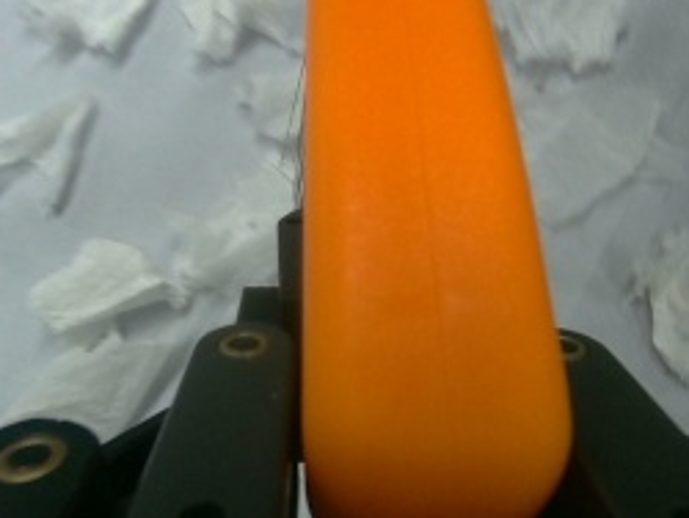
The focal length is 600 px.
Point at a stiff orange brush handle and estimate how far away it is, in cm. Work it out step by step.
Pixel: (436, 389)
Edges: (304, 281), (544, 281)
Size in pixels = 544 - 304 = 240 px
True size ≈ 2.8 cm
Distance = focal length * true size / size in pixels = 600 * 2.8 / 240 = 7.0 cm
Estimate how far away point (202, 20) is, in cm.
21.8
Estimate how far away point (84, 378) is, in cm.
17.1
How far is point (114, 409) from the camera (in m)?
0.169
